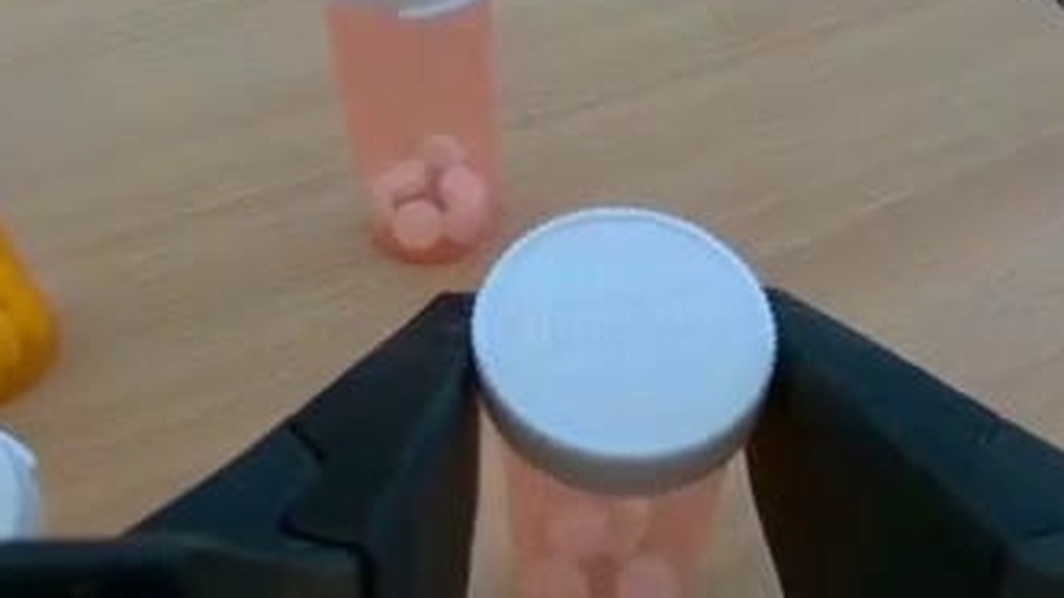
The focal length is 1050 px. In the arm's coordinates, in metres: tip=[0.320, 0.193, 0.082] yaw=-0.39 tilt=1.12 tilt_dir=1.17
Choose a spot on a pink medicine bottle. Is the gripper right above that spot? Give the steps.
Pink medicine bottle: at (605, 454)
Spot straight below the gripper: (608, 339)
Offset right in the picture ≈ -0.003 m
Offset up in the picture ≈ -0.021 m
Picture right, in the arm's axes = (cos(yaw), sin(yaw)) = (cos(-0.39), sin(-0.39)) = (0.925, -0.380)
Picture up, in the arm's axes = (-sin(yaw), cos(yaw)) = (0.380, 0.925)
Move = offset right × picture right + offset up × picture up = -0.003 × (0.925, -0.380) + (-0.021) × (0.380, 0.925) = (-0.011, -0.018) m
Target = tip + move = (0.320, 0.193) + (-0.011, -0.018) = (0.309, 0.175) m
Distance to move = √((-0.011)² + (-0.018)²) = 0.021 m
Lined up (within 0.02 m)? 0.021 ≥ 0.02, so no
